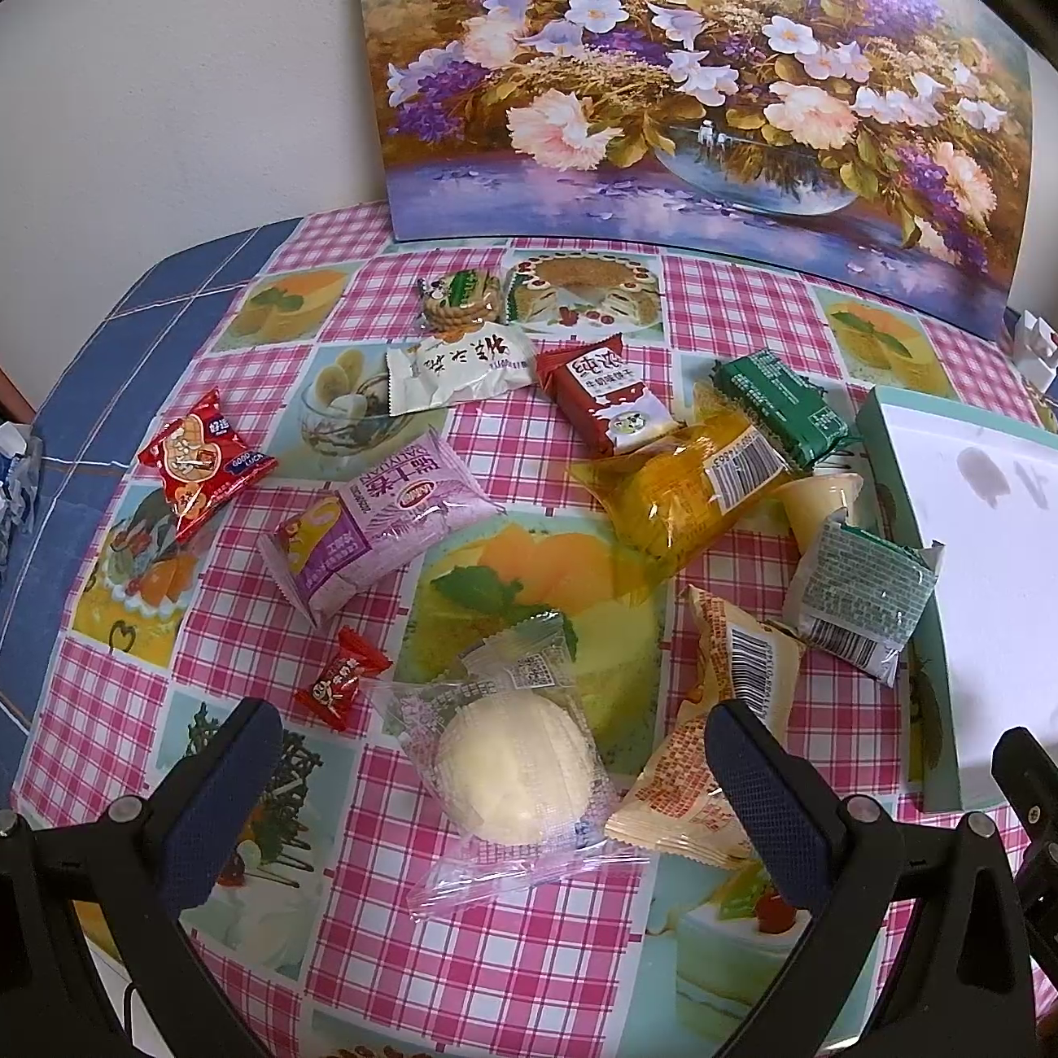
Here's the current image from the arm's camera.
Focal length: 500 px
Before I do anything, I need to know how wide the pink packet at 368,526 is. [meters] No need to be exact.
Close to 0.04 meters.

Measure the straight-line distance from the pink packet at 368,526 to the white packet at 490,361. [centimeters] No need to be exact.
roughly 12 centimeters

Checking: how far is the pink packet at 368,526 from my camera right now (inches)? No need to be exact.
Somewhere near 8 inches.

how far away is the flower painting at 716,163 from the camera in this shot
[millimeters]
That's 260 millimeters.

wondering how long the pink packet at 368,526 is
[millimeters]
It measures roughly 103 millimeters.

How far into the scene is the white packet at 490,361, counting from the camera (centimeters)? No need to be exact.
I'd say 26 centimeters.

